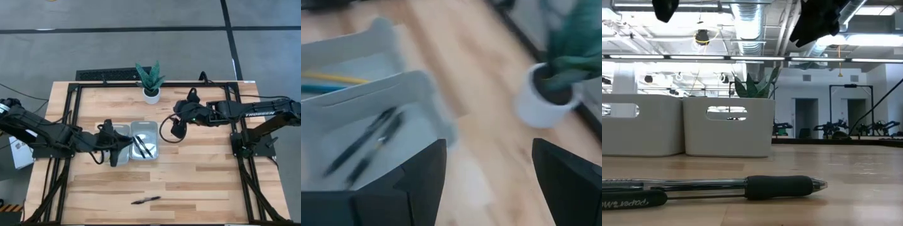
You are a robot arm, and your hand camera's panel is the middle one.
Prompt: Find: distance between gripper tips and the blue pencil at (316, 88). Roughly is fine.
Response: 38 centimeters in a straight line.

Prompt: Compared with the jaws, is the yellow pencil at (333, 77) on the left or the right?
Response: left

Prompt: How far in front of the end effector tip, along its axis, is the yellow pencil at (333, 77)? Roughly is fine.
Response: Close to 28 centimeters.

